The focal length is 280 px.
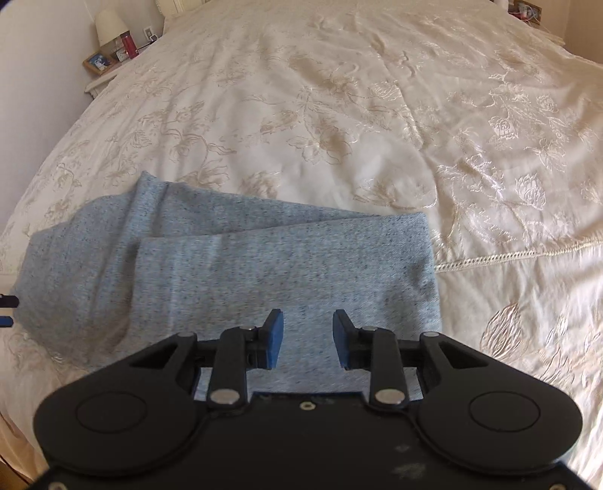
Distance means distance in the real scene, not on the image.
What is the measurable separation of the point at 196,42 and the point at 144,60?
22.4 cm

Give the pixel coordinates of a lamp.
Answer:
(109,26)

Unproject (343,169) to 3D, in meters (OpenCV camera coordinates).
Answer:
(0.039, -0.087, 0.289)

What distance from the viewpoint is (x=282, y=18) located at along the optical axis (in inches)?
26.32

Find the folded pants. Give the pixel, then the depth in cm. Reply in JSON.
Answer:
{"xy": [234, 271], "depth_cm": 24.5}

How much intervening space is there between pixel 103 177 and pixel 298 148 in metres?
0.322

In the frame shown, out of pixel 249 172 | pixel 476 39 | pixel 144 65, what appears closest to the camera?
pixel 249 172

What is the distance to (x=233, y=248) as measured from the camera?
9.96 inches

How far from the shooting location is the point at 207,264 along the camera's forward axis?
25.0 cm

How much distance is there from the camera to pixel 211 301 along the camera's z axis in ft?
0.774

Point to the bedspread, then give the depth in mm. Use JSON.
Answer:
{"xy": [339, 112], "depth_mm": 336}

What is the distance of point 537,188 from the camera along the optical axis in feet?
0.839

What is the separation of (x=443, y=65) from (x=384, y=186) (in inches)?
14.03

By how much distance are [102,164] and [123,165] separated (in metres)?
0.075

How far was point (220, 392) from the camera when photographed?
58mm

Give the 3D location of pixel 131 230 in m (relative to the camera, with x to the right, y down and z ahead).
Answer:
(-0.197, -0.023, 0.273)

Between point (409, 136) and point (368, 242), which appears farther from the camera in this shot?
point (409, 136)

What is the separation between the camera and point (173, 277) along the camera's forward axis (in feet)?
0.813

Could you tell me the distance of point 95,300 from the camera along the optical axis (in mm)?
242
